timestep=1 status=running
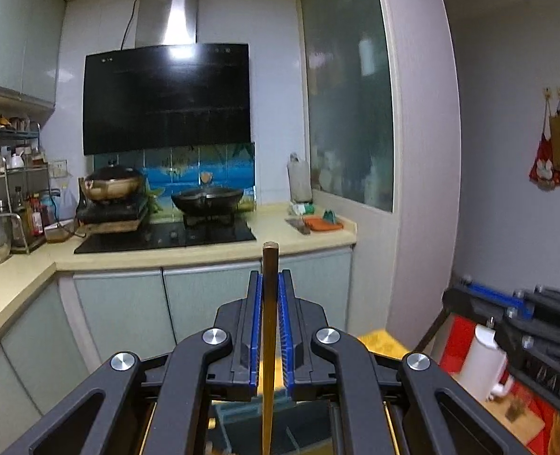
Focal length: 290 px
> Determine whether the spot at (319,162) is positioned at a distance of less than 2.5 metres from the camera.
Yes
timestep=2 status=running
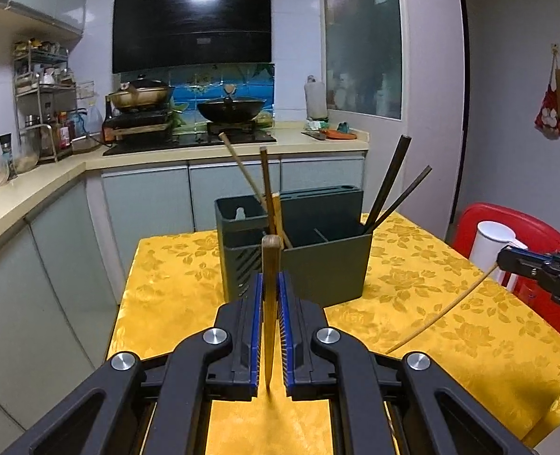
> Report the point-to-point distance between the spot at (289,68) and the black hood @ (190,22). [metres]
Around 0.614 metres
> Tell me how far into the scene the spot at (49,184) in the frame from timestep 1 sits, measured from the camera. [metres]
Around 1.196 metres
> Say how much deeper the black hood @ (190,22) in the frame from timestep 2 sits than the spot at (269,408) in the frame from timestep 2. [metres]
Around 0.877 metres
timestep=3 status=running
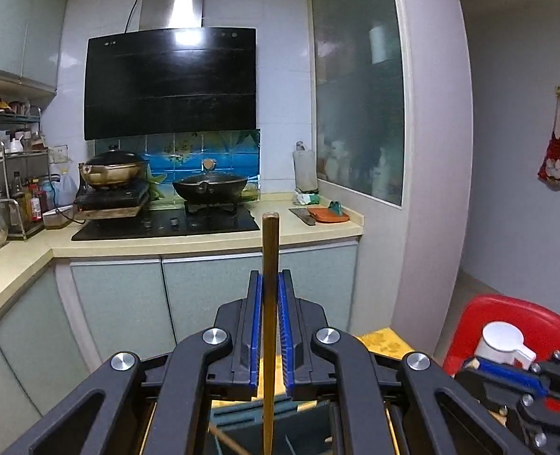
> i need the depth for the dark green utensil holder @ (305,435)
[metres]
Around 0.293 metres
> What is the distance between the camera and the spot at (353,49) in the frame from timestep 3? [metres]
Around 1.006 metres
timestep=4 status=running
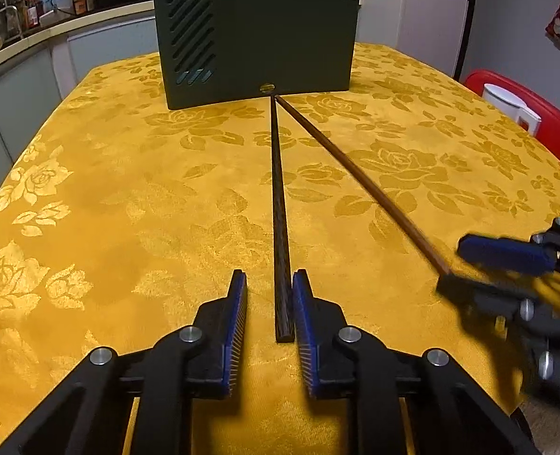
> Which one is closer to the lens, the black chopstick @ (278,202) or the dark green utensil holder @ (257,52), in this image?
The black chopstick
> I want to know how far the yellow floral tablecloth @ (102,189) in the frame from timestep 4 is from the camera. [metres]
Around 0.176 metres
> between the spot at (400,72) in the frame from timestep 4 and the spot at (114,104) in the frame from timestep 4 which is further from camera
The spot at (400,72) in the frame from timestep 4
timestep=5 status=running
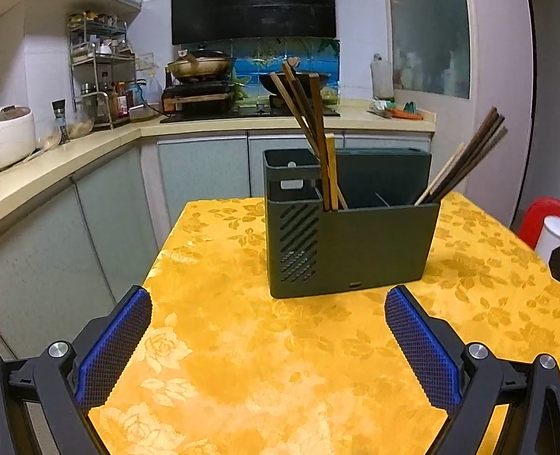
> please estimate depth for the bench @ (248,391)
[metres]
Around 0.234 metres
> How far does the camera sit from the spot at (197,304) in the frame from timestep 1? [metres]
Around 1.039 metres
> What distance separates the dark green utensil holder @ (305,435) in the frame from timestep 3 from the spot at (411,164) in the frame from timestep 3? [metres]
Around 0.754 metres
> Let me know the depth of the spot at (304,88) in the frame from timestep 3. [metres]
Around 1.444 metres
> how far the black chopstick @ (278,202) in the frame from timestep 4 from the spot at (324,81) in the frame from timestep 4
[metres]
Around 0.201 metres
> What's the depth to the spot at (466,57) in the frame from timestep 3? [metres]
Around 0.743 metres
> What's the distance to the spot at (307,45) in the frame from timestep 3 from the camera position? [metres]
Around 1.377 metres
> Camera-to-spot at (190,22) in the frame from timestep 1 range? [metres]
Around 1.160 metres
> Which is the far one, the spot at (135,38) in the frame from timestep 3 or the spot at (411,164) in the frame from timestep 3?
The spot at (135,38) in the frame from timestep 3
